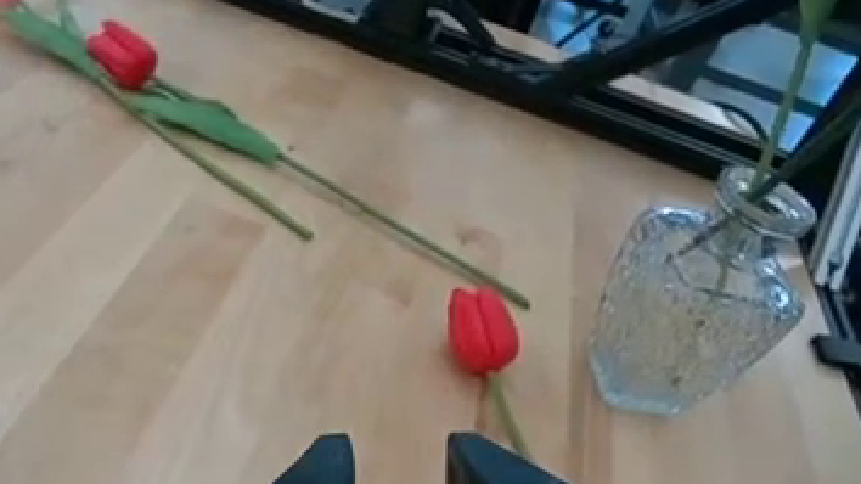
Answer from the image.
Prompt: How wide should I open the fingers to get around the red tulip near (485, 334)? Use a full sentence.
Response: The width of the red tulip near (485, 334) is 33 millimeters.

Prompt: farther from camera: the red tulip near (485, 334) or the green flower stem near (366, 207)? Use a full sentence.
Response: Of the two, the red tulip near (485, 334) and the green flower stem near (366, 207), the farther is the green flower stem.

